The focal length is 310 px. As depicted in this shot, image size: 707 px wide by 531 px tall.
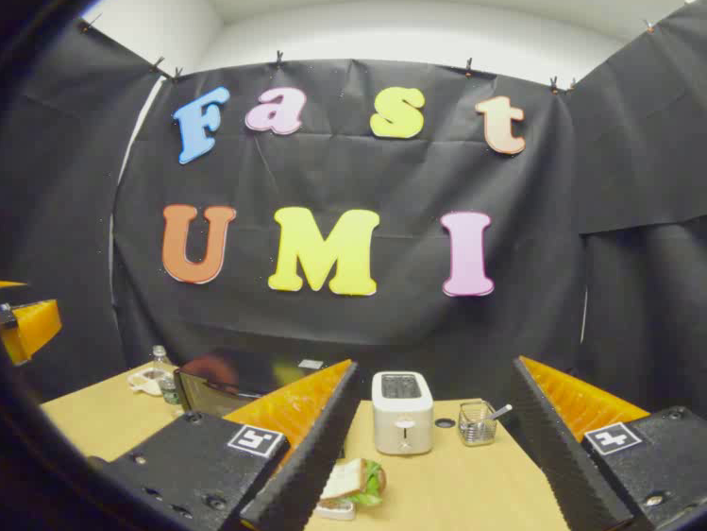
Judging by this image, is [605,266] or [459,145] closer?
[605,266]

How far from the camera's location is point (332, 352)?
952 millimetres

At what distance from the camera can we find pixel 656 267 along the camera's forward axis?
1.575 feet

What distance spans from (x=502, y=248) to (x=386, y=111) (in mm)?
685

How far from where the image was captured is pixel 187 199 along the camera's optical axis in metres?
0.966

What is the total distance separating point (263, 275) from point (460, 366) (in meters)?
0.725

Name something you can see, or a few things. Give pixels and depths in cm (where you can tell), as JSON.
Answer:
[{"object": "oven", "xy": [231, 376]}, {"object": "small white plate", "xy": [336, 513]}, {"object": "white toaster", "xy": [401, 412], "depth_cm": 52.7}, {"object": "utensil", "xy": [477, 423], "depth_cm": 54.4}]

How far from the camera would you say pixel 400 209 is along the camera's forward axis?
95.3 cm

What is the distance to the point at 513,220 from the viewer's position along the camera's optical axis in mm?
876

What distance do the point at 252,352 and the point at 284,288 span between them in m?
0.281

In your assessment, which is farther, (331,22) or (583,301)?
(331,22)

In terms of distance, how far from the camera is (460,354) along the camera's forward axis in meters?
0.906

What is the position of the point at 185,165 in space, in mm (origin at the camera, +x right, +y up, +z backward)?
(-664, 397, -966)

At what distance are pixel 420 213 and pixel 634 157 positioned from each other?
720 millimetres

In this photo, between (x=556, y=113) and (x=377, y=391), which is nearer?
(x=377, y=391)

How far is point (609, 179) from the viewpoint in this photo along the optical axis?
0.659 metres

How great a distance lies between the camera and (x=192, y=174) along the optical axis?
3.181ft

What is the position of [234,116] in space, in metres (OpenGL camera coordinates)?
(-0.502, 0.625, -0.987)
